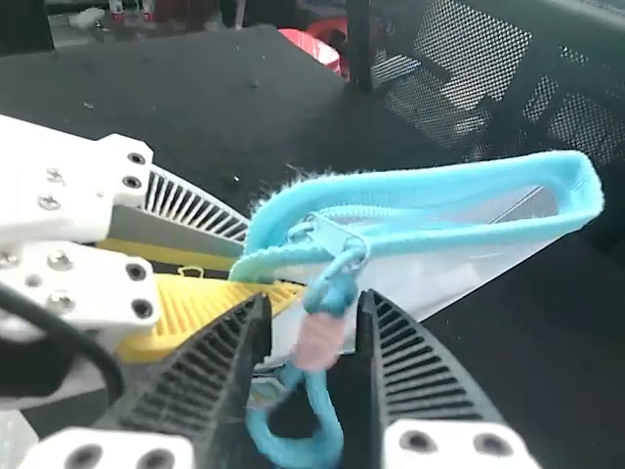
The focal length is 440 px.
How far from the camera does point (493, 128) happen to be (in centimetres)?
49.0

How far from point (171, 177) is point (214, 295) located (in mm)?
45

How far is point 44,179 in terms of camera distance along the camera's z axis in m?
0.106

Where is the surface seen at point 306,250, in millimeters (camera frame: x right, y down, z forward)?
(0, 6, 133)

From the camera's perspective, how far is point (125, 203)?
132 millimetres

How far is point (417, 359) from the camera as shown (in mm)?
100

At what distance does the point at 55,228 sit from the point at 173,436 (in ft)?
0.183

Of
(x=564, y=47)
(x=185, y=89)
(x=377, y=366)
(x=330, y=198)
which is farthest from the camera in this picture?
(x=185, y=89)

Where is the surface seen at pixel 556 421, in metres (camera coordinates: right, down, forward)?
(0.174, 0.134, 0.310)

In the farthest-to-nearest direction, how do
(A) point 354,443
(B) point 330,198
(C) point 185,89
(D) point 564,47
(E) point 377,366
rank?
1. (C) point 185,89
2. (D) point 564,47
3. (A) point 354,443
4. (B) point 330,198
5. (E) point 377,366

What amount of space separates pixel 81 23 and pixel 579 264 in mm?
2064

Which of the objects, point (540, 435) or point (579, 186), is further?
point (540, 435)

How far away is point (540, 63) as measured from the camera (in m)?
0.413

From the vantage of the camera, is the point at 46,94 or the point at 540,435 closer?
the point at 540,435

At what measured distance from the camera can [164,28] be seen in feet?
6.353

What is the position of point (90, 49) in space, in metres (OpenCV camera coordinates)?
(-0.271, -0.225, 0.557)

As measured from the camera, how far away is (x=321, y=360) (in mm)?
154

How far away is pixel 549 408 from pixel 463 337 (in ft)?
0.239

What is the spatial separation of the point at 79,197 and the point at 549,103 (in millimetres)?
449

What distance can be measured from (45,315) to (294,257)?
6.7cm

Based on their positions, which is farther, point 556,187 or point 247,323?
point 556,187

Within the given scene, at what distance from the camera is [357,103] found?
0.567 meters

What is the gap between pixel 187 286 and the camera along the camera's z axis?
5.15 inches
